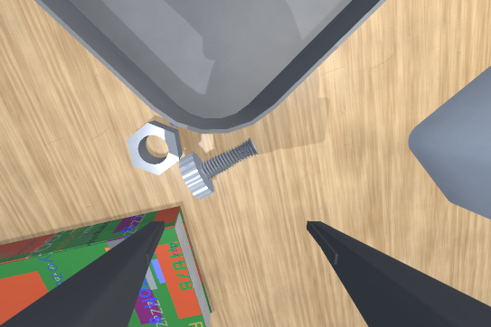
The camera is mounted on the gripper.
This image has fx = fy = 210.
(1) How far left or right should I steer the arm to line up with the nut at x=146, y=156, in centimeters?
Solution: Approximately 7.0 centimeters left.
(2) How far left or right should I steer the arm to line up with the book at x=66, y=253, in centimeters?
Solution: Approximately 13.5 centimeters left.
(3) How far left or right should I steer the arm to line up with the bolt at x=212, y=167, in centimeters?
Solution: Approximately 1.3 centimeters left.
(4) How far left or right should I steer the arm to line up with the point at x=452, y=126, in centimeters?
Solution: Approximately 17.6 centimeters right.
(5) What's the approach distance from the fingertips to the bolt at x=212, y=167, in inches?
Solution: 2.7 inches ahead.
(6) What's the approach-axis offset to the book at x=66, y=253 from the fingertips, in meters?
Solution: 0.059 meters ahead.
